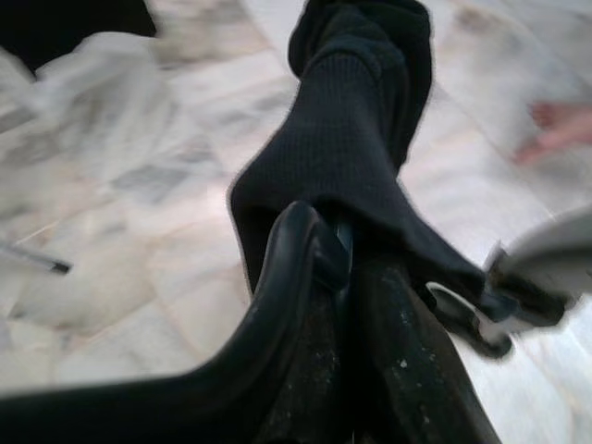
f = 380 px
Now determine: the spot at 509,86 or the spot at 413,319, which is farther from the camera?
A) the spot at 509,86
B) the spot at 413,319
A
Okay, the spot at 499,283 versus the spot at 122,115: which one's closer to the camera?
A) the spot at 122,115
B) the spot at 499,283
B
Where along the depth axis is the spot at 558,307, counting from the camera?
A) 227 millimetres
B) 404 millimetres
B
